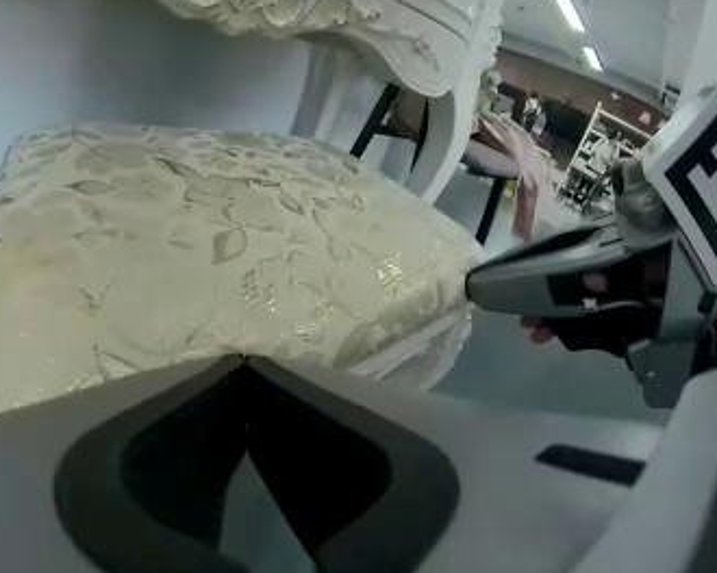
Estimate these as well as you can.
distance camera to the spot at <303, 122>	806 mm
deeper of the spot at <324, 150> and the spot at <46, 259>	The spot at <324, 150>
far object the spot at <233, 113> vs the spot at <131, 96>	The spot at <233, 113>
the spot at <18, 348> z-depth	79 mm
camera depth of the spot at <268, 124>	771 mm
